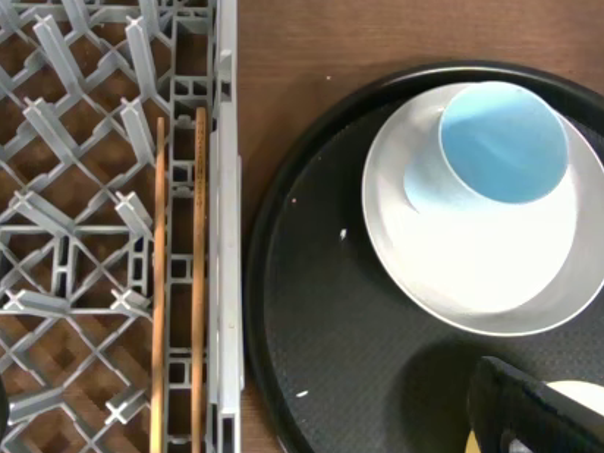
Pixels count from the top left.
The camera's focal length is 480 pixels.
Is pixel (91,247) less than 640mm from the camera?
Yes.
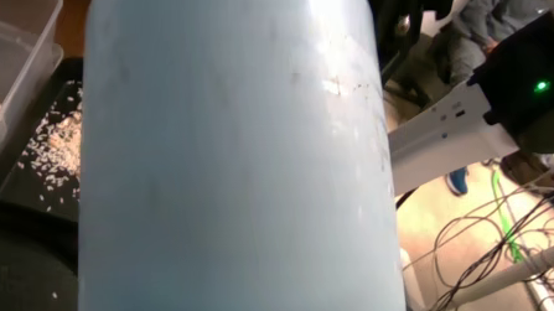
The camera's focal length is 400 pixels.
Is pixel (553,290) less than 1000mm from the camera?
No.
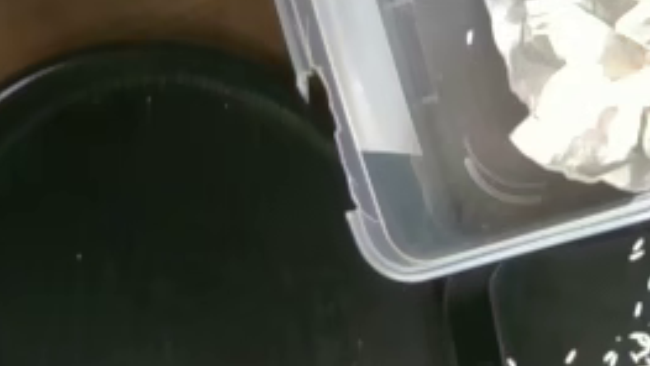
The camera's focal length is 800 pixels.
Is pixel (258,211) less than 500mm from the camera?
Yes.
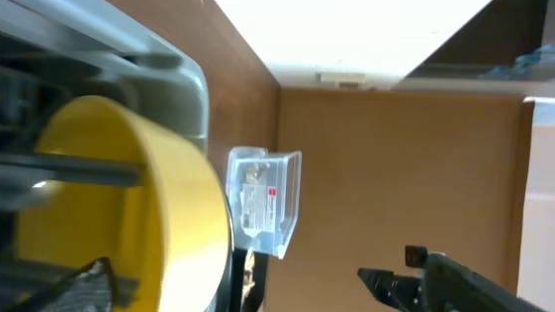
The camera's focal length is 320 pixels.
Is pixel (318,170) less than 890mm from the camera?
No.
